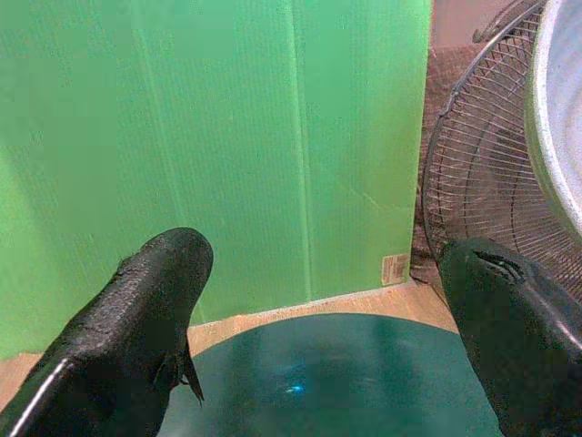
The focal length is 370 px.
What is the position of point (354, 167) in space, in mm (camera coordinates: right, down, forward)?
(47, -39, 290)

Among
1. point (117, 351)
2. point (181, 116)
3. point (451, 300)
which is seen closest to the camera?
point (117, 351)

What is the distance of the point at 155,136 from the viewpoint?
0.248 meters

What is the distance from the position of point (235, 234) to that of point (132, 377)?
0.230m

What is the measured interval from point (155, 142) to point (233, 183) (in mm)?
59

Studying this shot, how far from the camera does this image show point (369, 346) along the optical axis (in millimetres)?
243

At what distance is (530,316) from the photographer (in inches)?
2.59

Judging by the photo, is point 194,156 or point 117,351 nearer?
point 117,351

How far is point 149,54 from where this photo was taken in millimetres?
227

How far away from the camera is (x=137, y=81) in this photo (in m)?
0.232

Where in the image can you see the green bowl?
(326, 373)

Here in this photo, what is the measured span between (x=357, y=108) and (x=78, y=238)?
0.734 ft

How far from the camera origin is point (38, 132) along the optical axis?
0.769 ft

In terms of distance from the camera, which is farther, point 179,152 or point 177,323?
point 179,152

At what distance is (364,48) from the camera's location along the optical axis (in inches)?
9.92

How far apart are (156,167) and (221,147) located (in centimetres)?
4.7

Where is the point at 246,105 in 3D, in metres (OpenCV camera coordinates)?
(-0.032, -0.076, 0.250)

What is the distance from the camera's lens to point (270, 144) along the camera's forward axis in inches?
10.46
